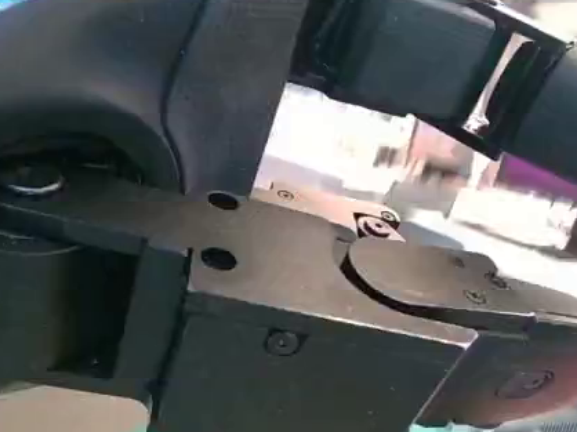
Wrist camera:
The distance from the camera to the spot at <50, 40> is 57 mm.
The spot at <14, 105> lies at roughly 56 mm from the camera.
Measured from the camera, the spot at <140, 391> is 68 mm away.
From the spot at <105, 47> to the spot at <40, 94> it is 9 mm.
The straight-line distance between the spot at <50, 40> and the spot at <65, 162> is 15 mm.
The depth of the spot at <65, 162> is 66 mm.
